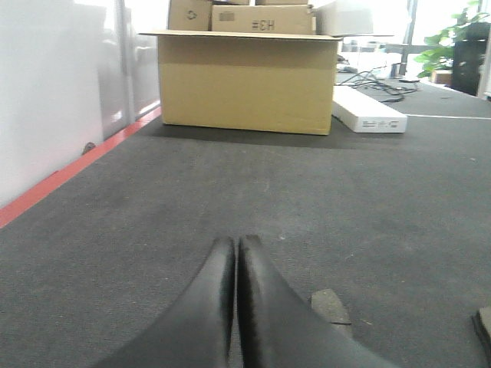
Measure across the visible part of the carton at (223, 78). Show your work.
Physical size ≈ 44.0 cm
Endpoints: (159, 74), (332, 85)
Size in pixels = sqrt((332 - 159)^2 + (85 - 74)^2) = 173 px
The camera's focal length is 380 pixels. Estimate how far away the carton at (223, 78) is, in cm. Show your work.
Depth = focal length * physical size / size in pixels = 380 * 44.0 / 173 = 96.6 cm
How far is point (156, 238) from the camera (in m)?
0.48
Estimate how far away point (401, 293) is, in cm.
39.5
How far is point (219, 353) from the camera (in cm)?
6.4
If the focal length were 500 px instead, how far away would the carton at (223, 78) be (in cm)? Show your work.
Depth = focal length * physical size / size in pixels = 500 * 44.0 / 173 = 127.2 cm
